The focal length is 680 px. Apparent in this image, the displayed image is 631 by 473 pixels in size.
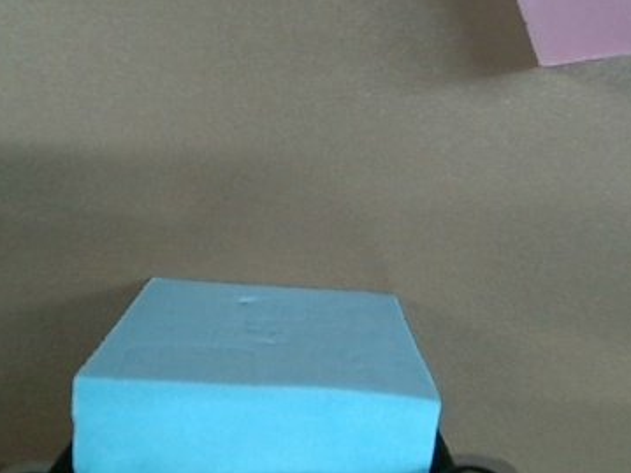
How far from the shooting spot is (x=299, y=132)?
0.163 m

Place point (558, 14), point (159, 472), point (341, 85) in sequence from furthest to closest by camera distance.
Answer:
point (341, 85)
point (558, 14)
point (159, 472)

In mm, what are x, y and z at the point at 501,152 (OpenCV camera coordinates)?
(45, -21, 165)

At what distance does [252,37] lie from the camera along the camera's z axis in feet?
0.517

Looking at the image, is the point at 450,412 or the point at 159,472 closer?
the point at 159,472

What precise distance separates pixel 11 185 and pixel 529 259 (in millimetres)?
129

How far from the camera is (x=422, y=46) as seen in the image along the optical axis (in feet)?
0.520

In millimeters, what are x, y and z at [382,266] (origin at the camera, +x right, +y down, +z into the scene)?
(16, 7, 170)

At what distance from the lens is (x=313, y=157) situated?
164 mm

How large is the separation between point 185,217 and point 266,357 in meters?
0.053

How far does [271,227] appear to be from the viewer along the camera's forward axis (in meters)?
0.167

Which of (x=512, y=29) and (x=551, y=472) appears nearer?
(x=512, y=29)

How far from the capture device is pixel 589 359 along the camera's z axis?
0.575 ft

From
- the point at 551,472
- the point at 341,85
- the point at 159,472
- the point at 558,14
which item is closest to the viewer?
the point at 159,472

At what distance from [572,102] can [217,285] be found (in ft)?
0.318

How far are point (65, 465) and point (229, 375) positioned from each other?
1.42 inches

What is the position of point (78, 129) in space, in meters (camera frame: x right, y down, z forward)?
(-0.057, -0.026, 0.161)

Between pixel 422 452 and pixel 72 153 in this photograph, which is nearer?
pixel 422 452

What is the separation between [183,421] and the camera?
0.115m

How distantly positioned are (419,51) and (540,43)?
1.09 inches

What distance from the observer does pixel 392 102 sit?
16.1cm

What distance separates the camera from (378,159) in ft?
0.539
